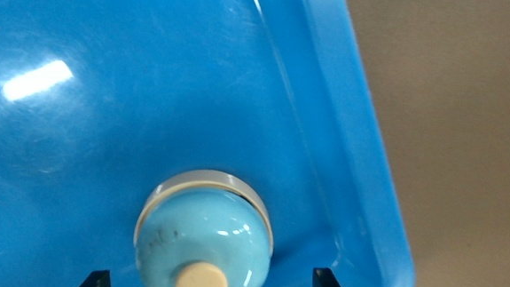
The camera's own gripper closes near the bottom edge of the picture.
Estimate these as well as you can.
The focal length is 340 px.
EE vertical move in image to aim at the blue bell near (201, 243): up
